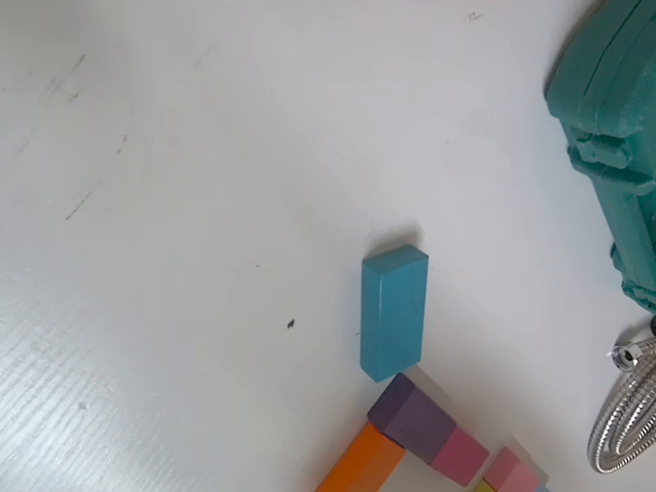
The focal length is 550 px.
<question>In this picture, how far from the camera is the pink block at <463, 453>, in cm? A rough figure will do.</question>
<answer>35</answer>
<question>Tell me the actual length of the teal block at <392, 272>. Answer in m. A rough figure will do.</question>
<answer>0.06</answer>
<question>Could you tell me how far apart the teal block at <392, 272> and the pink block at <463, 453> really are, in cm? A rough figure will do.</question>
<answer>16</answer>
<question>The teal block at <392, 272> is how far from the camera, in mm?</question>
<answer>249</answer>
